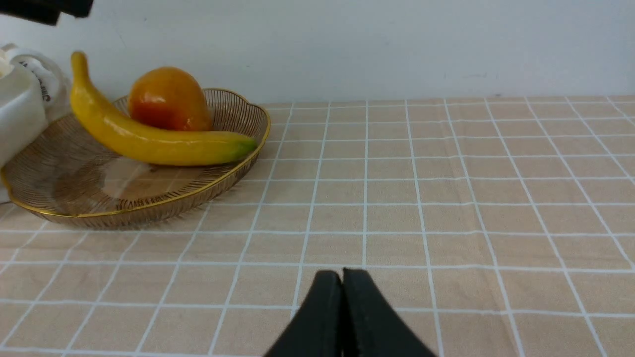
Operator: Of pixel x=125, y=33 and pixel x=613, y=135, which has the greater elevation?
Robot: pixel x=125, y=33
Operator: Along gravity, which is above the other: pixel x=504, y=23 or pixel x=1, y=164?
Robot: pixel x=504, y=23
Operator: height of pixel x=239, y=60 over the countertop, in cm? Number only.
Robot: 5.3
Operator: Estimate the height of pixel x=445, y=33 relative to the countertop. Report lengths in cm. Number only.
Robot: 8.3
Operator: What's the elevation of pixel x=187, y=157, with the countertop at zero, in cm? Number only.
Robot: 2.6
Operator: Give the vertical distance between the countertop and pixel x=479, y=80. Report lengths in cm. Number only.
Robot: 2.3
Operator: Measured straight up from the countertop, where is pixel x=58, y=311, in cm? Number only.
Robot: 0.0
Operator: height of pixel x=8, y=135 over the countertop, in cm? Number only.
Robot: 6.2
